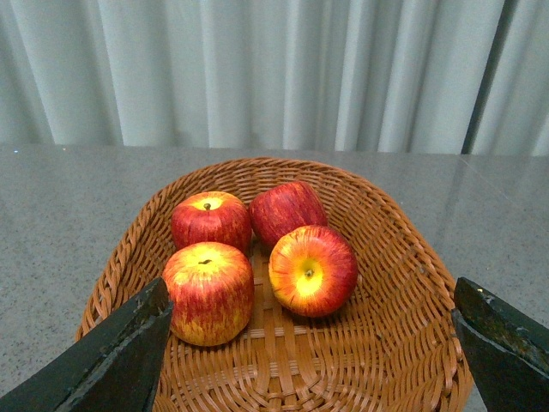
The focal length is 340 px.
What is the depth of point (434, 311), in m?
0.23
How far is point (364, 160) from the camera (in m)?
0.61
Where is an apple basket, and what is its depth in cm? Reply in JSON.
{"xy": [386, 354], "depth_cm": 24.4}
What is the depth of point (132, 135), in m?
0.64
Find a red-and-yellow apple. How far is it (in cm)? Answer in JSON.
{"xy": [208, 216], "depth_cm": 28.8}
